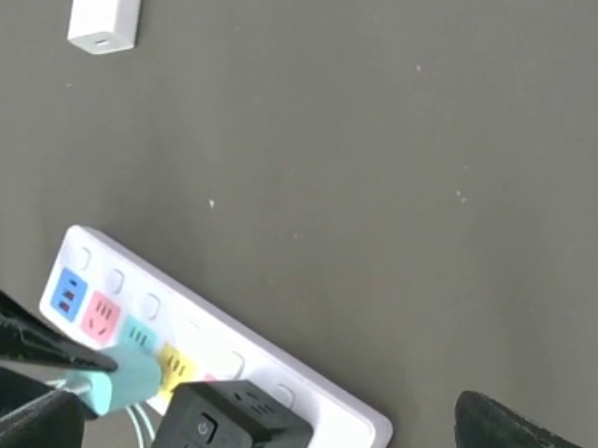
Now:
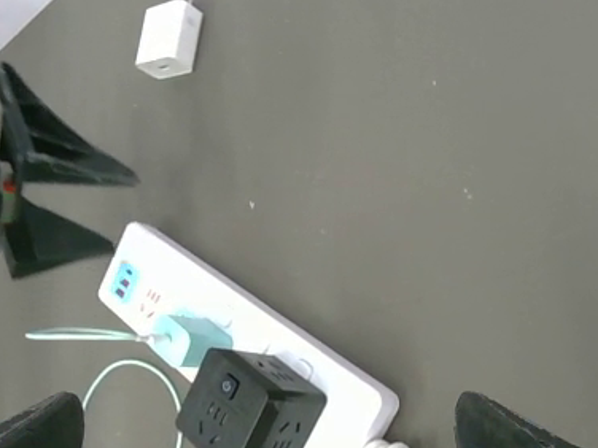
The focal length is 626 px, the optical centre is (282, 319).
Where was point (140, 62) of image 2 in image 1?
[73, 36]
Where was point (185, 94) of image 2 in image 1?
[127, 73]
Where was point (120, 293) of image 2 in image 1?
[64, 306]
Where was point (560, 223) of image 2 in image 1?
[568, 232]
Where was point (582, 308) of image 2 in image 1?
[596, 329]
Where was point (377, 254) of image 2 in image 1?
[360, 263]
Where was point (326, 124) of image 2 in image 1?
[295, 113]
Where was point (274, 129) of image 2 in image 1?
[234, 117]
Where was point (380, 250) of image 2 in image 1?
[364, 258]
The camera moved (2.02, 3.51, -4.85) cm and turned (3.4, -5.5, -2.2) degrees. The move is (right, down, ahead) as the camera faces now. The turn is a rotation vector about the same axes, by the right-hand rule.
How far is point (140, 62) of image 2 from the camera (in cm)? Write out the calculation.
Same point in image 1: (73, 36)
Lens distortion: small
With the camera's turn undone = (73, 36) rotated by (-3.4, 5.5, 2.2) degrees = (152, 80)
Shift in y = 80 - 62 = 18 px
Pixels from centre = 80 - 319 = -239 px
Depth = (focal length * move down - pixels from centre * move ahead) / shift = (626 * 3.51 - (-239) * (-4.85)) / 18 = (2197.26 - 1159.15) / 18 = 1038.11 / 18 = 57.7 cm
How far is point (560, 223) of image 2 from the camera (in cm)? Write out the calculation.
Same point in image 1: (568, 232)
Lens distortion: small
With the camera's turn undone = (568, 232) rotated by (-3.4, 5.5, 2.2) degrees = (645, 279)
Shift in x = 645 - 560 = 85 px
Pixels from centre = 645 - 282 = 363 px
Depth = (focal length * move right - pixels from centre * move ahead) / shift = (626 * 2.02 - 363 * (-4.85)) / 85 = (1264.52 - (-1760.55)) / 85 = 3025.07 / 85 = 35.6 cm
